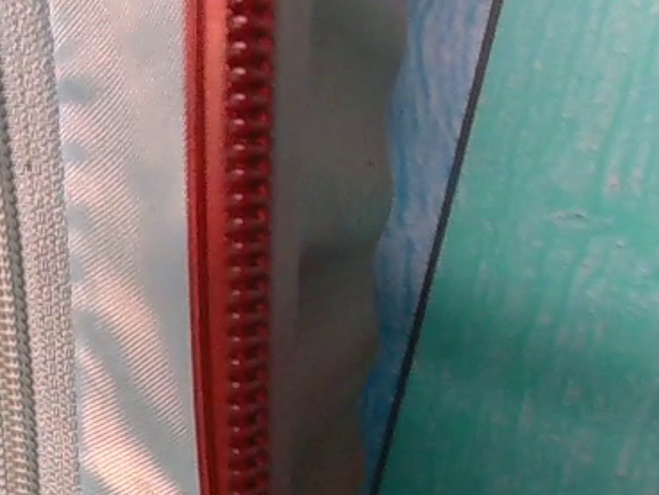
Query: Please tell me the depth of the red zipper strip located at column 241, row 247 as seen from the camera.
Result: 7.1 cm
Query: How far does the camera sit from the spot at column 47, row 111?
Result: 18.9 cm
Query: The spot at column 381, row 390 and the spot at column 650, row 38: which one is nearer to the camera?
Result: The spot at column 650, row 38
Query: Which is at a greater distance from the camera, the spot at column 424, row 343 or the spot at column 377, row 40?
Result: The spot at column 424, row 343
